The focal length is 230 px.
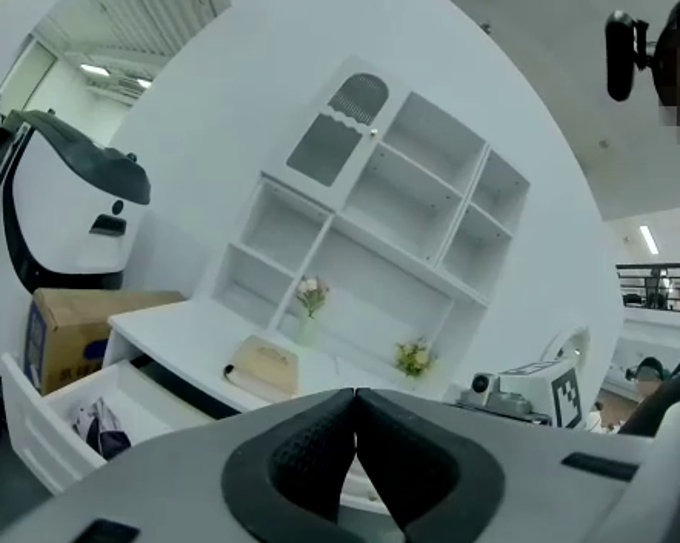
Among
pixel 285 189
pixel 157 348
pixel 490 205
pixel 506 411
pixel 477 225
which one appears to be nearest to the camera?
pixel 506 411

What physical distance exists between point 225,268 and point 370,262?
62.9 cm

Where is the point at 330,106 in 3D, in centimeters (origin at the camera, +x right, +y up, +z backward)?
(-4.6, 64.8, -80.8)

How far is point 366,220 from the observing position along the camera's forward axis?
3.535 ft

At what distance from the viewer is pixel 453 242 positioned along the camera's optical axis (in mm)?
1103

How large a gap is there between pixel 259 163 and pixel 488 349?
1.592 m

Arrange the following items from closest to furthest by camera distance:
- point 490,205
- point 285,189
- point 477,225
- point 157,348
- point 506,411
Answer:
point 506,411, point 157,348, point 285,189, point 477,225, point 490,205

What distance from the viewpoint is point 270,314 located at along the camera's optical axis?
102.2cm

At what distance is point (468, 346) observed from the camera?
866 millimetres

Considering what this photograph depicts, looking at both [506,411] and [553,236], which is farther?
[553,236]

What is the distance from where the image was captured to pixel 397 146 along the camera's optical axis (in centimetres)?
108.8

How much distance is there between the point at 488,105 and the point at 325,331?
68.19 inches

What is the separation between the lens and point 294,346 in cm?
93.6

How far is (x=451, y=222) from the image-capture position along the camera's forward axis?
0.865 metres

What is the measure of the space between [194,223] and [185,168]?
0.303 m

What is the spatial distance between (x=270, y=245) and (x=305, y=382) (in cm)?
61.6

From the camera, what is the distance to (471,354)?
3.753 feet

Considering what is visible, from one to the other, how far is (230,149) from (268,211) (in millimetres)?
406

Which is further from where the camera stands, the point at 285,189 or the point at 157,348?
the point at 285,189

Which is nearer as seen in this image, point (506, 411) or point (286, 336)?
point (506, 411)

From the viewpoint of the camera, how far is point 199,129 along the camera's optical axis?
40.35 inches

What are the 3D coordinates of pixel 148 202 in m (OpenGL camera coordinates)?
(-0.813, 0.296, -0.819)

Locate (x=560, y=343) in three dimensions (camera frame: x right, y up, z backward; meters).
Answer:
(1.502, -0.489, -1.159)
